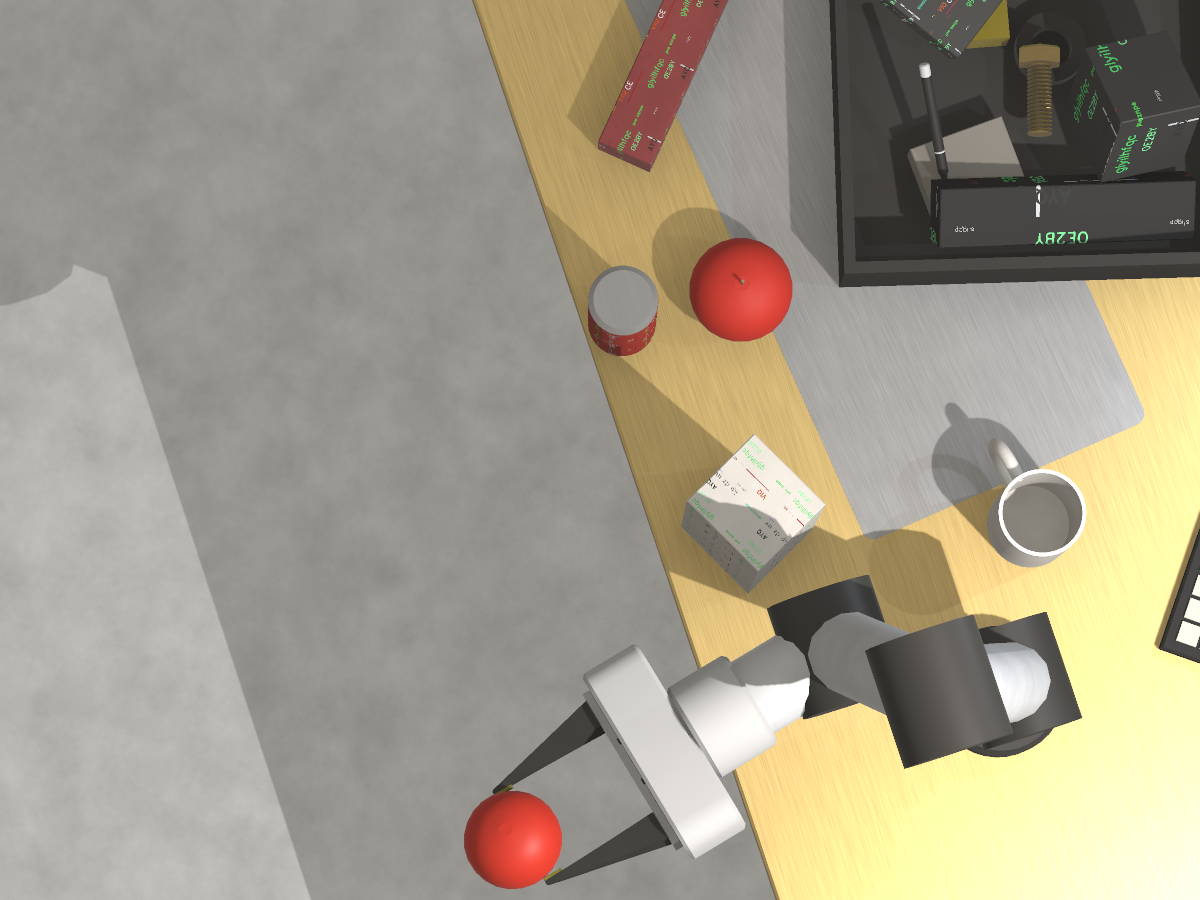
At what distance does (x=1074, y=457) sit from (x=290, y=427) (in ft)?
3.74

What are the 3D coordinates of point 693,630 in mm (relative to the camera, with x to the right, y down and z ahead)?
(72, 140, 3648)

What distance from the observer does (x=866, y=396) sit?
3.67 metres

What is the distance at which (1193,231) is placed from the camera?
3640 mm

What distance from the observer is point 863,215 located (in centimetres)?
367.9

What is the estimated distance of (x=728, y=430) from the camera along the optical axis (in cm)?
366.4

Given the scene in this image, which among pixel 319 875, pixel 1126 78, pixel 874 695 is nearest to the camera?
pixel 874 695

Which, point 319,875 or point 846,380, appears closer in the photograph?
point 846,380

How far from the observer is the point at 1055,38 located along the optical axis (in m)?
3.69

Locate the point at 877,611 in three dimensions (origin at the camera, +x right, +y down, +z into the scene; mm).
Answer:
(196, 114, 3318)

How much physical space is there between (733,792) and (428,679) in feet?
1.03

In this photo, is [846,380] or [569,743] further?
[846,380]

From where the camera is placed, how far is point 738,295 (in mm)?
3601

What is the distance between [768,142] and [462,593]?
3.258 feet

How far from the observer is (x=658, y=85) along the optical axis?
3654 millimetres

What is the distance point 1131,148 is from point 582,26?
44.4cm

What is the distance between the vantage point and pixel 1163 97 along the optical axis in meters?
3.58
